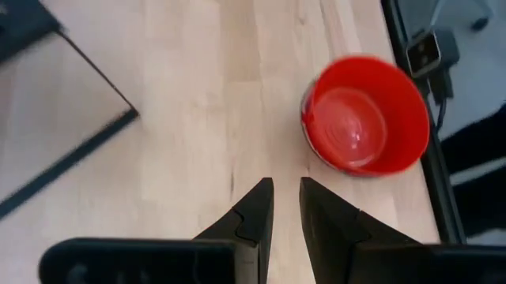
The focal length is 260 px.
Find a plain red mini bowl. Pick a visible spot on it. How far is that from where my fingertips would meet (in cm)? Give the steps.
Where the fingertips would meet: pixel (279, 189), depth ≈ 11.0 cm
Plain red mini bowl: pixel (366, 117), depth ≈ 28.8 cm
Forward = object depth − fingertip depth = 28.8 − 11.0 = 17.8 cm
Right of the fingertips ≈ 11.5 cm
Down from the fingertips ≈ -5.1 cm
Distance = √(forward² + right² + down²) = √(17.8² + 11.5² + (-5.1)²) = 21.8 cm
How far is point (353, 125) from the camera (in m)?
0.283
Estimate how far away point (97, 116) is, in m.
0.283
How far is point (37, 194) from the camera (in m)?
0.255
